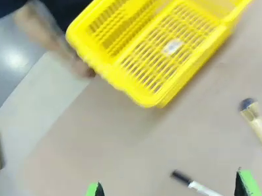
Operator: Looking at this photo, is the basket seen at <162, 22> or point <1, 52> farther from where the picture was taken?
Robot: It would be point <1, 52>.
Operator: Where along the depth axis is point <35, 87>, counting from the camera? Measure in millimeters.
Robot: Roughly 1820 mm from the viewpoint.
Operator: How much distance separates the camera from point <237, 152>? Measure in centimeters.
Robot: Looks like 50.7 cm.
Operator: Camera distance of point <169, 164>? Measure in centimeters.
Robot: 54.0 cm from the camera.
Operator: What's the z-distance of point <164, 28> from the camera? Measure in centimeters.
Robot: Roughly 63.9 cm.
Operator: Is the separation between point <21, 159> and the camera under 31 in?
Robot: No
